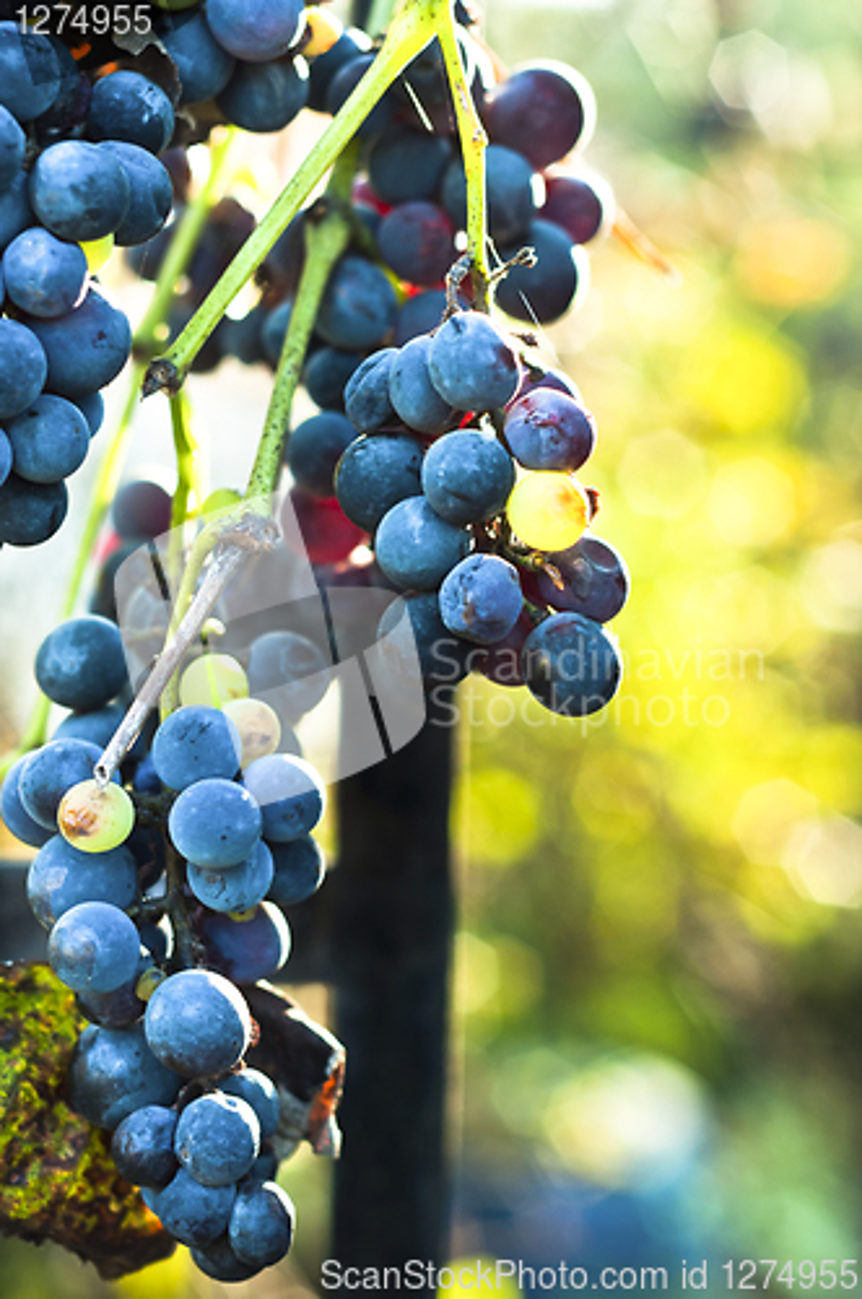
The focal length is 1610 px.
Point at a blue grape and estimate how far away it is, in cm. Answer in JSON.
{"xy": [118, 1076], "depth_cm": 21.5}
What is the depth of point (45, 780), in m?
0.214
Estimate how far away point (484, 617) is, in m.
0.206
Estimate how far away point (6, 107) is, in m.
0.199
